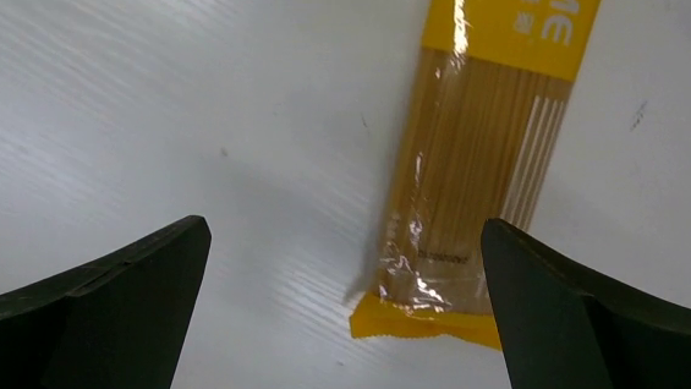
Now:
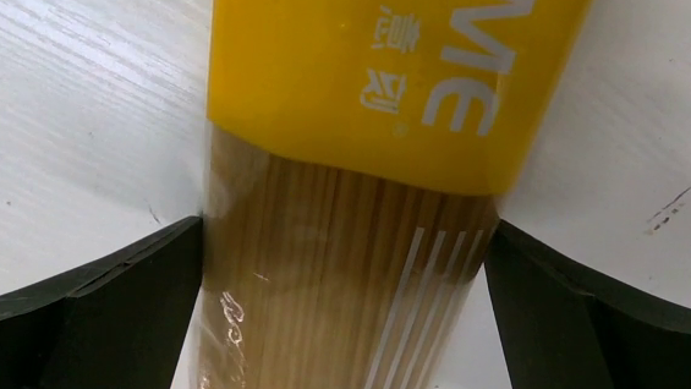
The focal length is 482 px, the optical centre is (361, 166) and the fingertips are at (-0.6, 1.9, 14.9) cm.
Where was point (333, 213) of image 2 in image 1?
[495, 90]
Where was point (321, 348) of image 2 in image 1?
[479, 186]
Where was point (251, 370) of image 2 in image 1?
[433, 208]
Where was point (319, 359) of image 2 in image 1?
[477, 193]
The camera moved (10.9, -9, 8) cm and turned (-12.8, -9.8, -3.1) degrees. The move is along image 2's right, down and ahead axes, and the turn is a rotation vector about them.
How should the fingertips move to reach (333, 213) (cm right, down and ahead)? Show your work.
In image 1: (495, 90)
Lens distortion: small
With the camera's turn undone = (495, 90) rotated by (12.8, 9.8, 3.1) degrees = (610, -25)
Disparity in x = 610 - 333 = 277 px
Pixels from centre = 610 - 361 = 249 px
Depth = (focal length × move right - pixels from centre × move ahead) / disparity = (482 × 10.9 - 249 × 8) / 277 = (5253.8 - 1992) / 277 = 3261.8 / 277 = 11.8 cm
Right of the camera = (x - centre x) × depth / focal length = (333 - 361) × 11.8 / 482 = -0.7 cm
Down from the camera = (y - centre y) × depth / focal length = (213 - 166) × 11.8 / 482 = 1.2 cm
From the fingertips = (right, down, depth) - fingertips = (-0.7, 1.2, 11.8) - (-0.6, 1.9, 14.9) = (-0.1, -0.7, -3.1) cm
Would the fingertips close on that exact spot? no
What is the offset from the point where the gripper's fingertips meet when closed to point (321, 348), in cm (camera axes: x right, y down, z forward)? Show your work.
In image 1: (479, 186)
Lens distortion: small
With the camera's turn undone = (479, 186) rotated by (12.8, 9.8, 3.1) degrees = (576, 84)
Disparity in y = 84 - 348 = -264 px
Pixels from centre = 84 - 166 = -82 px
Depth = (focal length × move down - pixels from centre × move ahead) / disparity = (482 × (-9) - (-82) × 8) / (-264) = (-4338 - (-656)) / (-264) = -3682 / (-264) = 13.9 cm
Right of the camera = (x - centre x) × depth / focal length = (321 - 361) × 13.9 / 482 = -1.2 cm
Down from the camera = (y - centre y) × depth / focal length = (348 - 166) × 13.9 / 482 = 5.2 cm
From the fingertips = (right, down, depth) - fingertips = (-1.2, 5.2, 13.9) - (-0.6, 1.9, 14.9) = (-0.6, 3.3, -1.0) cm
Would the fingertips close on that exact spot? maybe
